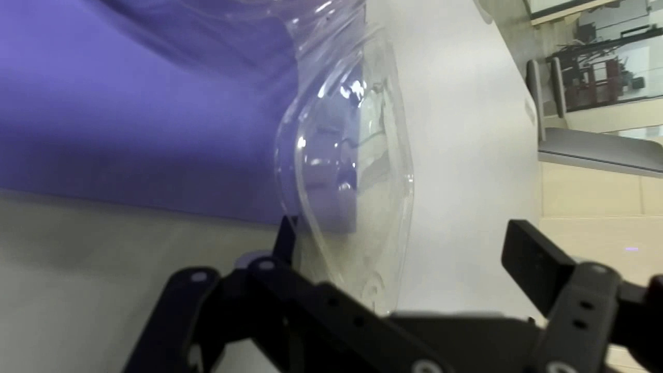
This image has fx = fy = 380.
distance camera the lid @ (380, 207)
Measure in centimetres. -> 28.0 centimetres.
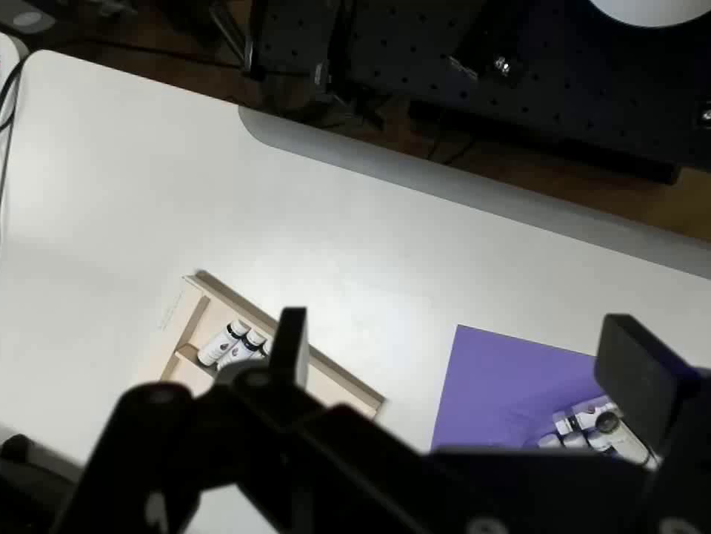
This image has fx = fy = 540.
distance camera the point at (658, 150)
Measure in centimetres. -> 49.7 centimetres.
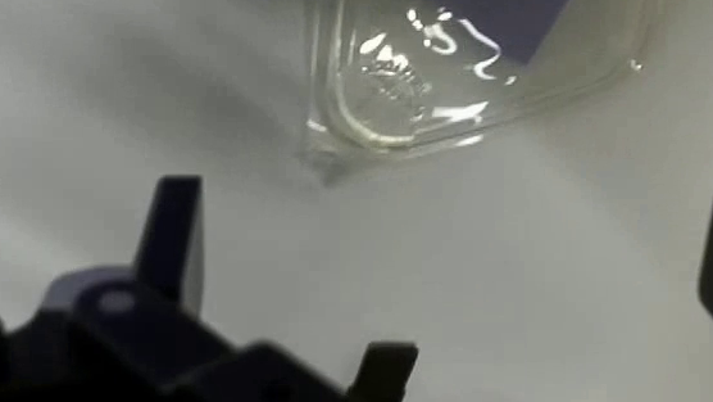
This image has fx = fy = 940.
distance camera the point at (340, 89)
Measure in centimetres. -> 35.2 centimetres.
